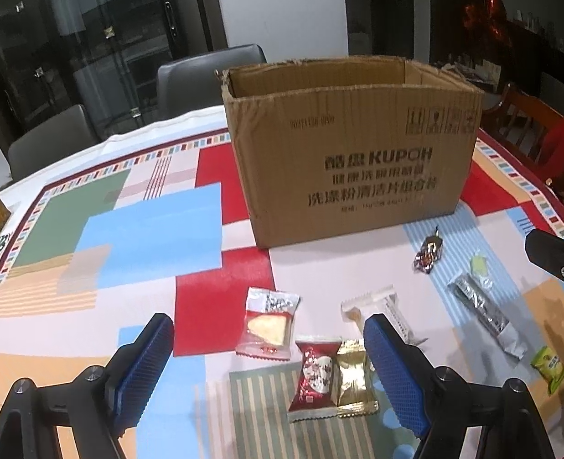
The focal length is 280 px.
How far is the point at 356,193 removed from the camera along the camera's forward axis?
243 mm

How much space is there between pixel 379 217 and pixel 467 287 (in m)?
0.111

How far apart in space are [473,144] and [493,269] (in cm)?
13.0

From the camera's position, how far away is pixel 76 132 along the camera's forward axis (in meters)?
0.642

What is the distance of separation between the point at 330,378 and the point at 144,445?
0.510 feet

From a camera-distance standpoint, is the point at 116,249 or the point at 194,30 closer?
the point at 116,249

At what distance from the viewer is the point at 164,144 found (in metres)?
0.510

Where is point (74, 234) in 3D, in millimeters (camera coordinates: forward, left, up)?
(342, 315, -3)

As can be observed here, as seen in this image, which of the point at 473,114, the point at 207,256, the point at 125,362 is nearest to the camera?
the point at 125,362

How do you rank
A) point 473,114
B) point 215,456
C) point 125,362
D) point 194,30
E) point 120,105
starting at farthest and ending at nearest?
point 120,105 > point 194,30 > point 473,114 > point 215,456 > point 125,362

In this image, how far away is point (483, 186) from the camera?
1.067ft

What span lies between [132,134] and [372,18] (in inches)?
134.77

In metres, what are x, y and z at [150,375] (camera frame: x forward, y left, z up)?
(0.080, 0.045, -0.050)

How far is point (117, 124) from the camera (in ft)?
4.471

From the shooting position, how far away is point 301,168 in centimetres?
21.7

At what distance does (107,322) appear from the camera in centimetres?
23.3

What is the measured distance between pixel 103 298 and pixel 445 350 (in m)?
0.337

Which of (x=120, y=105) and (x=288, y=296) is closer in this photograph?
(x=288, y=296)

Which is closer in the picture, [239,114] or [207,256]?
[239,114]

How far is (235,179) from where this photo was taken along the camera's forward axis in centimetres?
38.1

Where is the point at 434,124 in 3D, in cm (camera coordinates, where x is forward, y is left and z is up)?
(20.1, -13.0, 8.9)

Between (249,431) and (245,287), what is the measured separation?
0.422 ft

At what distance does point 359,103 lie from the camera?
18.5 cm
